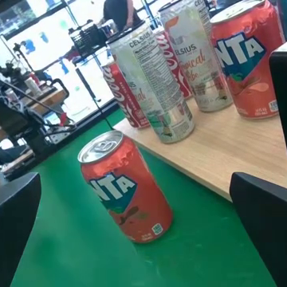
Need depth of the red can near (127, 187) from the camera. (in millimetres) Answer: 253mm.
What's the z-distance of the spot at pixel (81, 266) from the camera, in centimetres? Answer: 31.4cm.
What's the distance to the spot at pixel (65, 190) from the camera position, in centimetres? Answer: 49.0cm.
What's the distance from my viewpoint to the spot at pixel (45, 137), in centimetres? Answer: 69.4cm.
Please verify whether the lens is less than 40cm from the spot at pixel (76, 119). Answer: No.
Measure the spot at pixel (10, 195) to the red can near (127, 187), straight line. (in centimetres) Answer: 17.9cm.
